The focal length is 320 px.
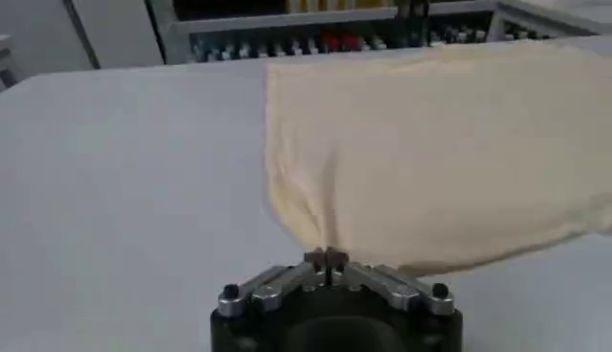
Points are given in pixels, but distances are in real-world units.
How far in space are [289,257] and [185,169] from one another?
163 mm

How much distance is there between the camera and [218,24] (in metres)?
1.192

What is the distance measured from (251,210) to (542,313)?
0.220m

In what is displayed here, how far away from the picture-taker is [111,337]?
0.195 meters

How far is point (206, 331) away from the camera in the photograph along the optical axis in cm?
19.5

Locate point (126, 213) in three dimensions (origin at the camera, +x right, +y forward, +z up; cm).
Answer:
(-16.2, 28.2, -3.0)

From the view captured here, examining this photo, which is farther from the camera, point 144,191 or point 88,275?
point 144,191

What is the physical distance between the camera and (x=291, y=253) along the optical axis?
0.788 feet

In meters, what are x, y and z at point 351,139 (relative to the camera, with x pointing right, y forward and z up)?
(0.051, 0.364, 0.047)

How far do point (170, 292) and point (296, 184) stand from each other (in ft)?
0.466

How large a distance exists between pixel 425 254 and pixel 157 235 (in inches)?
8.38

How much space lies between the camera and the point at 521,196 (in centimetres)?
27.8

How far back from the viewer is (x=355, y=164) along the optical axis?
0.325m

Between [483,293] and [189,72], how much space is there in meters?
0.549

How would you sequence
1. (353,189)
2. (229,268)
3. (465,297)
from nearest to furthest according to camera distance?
(465,297) → (229,268) → (353,189)

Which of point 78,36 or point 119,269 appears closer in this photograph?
point 119,269

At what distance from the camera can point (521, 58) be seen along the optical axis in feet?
1.789

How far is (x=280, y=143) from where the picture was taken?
1.184ft

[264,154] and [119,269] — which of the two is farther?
[264,154]

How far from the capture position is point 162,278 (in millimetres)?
226

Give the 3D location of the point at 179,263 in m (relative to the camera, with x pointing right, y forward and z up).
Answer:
(-0.096, 0.237, -0.063)

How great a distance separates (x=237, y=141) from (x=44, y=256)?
0.206 m

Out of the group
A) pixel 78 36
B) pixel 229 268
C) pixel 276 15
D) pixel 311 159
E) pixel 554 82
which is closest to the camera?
pixel 229 268
